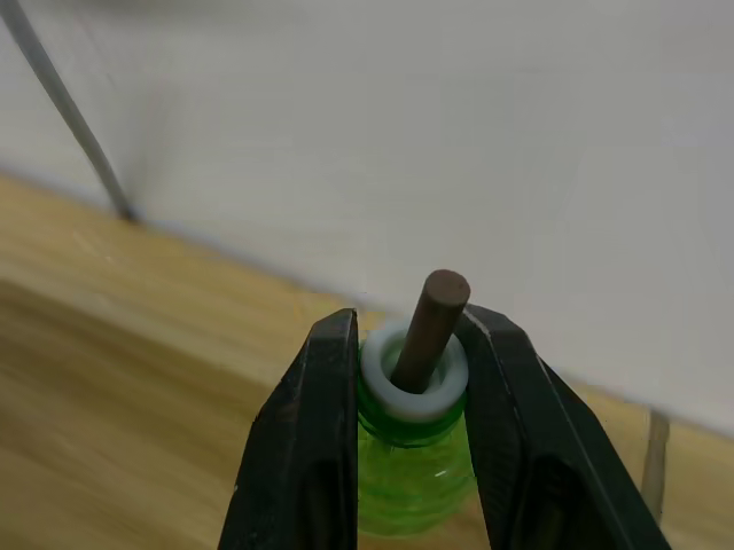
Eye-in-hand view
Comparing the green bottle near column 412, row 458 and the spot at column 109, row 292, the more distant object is the spot at column 109, row 292.
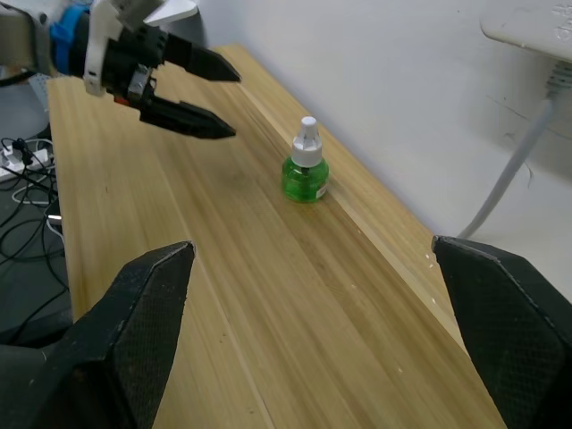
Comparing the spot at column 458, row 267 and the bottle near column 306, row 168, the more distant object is the bottle near column 306, row 168.
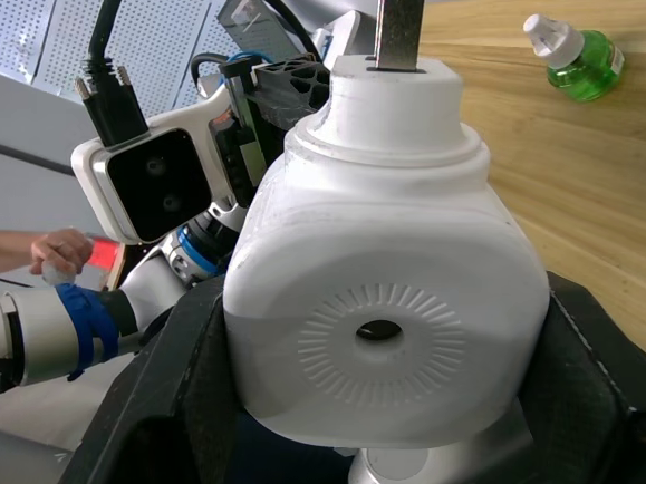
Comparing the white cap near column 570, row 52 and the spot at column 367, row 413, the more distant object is the white cap near column 570, row 52.
